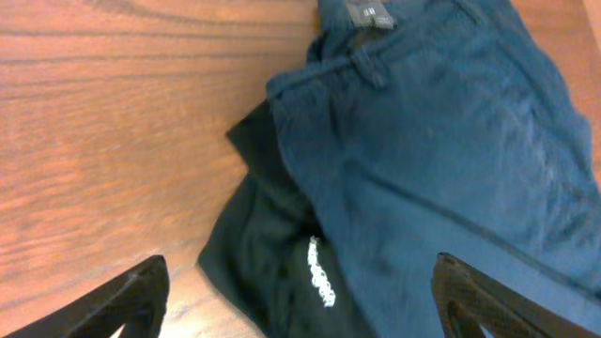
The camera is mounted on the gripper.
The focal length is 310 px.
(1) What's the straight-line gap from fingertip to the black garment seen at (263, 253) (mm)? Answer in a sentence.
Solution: From the fingertips, the distance to the black garment seen at (263, 253) comes to 128 mm.
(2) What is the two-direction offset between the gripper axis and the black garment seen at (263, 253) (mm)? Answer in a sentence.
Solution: The sideways and vertical offset from the gripper's axis to the black garment seen at (263, 253) is 25 mm to the left and 75 mm down.
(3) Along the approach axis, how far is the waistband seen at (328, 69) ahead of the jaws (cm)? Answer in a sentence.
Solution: For the fingertips to be even with the waistband seen at (328, 69), the arm must advance 15.0 cm.
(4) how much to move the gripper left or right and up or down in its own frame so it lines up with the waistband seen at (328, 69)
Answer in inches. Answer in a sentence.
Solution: The alignment correction needed for the waistband seen at (328, 69) in the gripper frame is 0.8 in to the right and 1.8 in up.
